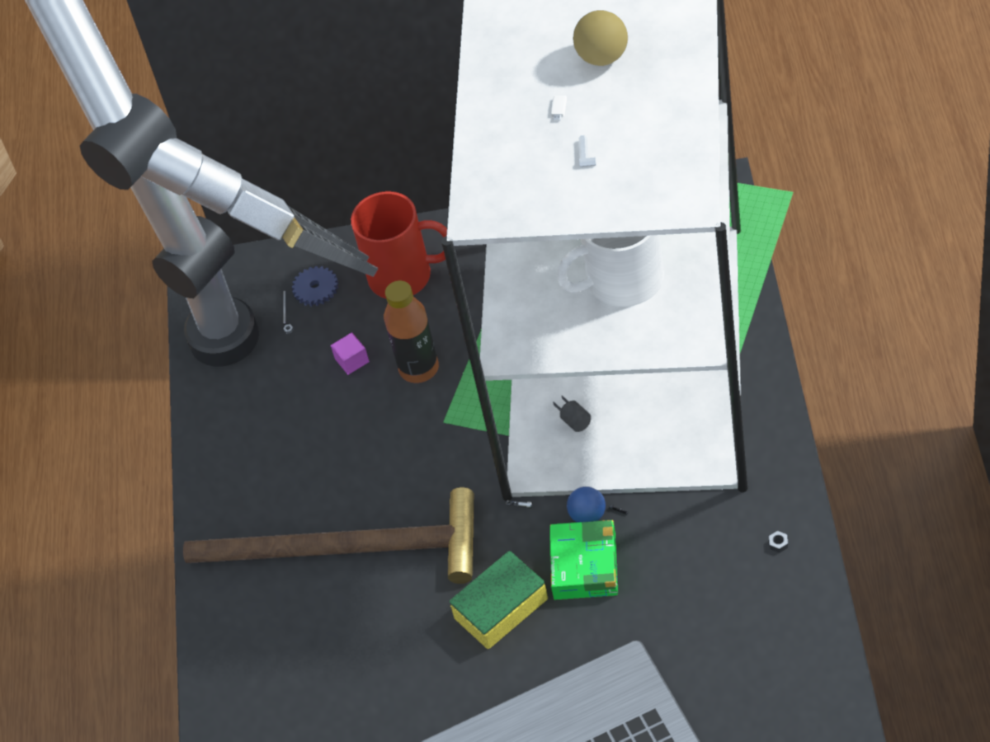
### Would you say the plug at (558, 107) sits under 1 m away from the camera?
no

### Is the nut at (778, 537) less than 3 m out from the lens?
yes

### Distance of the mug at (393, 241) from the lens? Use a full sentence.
The camera sees the mug at (393, 241) at a depth of 2.70 m.

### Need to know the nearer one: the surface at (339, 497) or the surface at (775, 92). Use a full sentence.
Between the surface at (339, 497) and the surface at (775, 92), the one closer to the camera is the surface at (339, 497).

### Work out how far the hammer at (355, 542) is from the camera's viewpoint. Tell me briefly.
The camera depth at the hammer at (355, 542) is 2.56 m.

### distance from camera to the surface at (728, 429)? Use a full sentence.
The camera sees the surface at (728, 429) at a depth of 2.60 m.

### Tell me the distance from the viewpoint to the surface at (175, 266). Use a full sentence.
Measured from the camera, the surface at (175, 266) is 2.62 m away.

